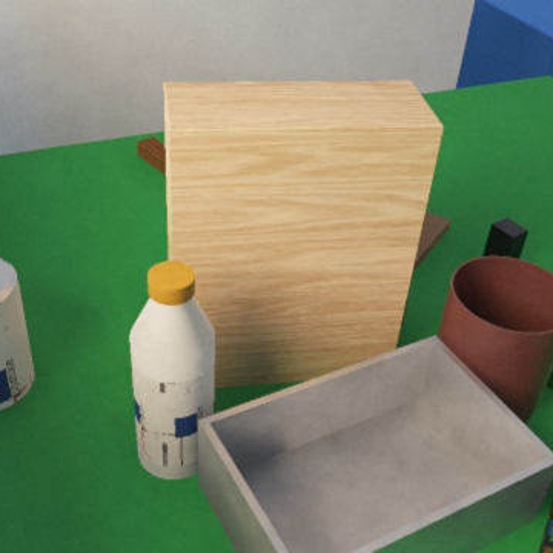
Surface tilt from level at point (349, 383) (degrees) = 90 deg
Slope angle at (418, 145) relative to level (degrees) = 90 deg
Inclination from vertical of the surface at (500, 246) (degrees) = 0 deg
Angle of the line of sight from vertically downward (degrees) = 52 deg
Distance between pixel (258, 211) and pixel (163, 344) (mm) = 119 millimetres
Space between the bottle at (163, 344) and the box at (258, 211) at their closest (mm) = 32 millimetres
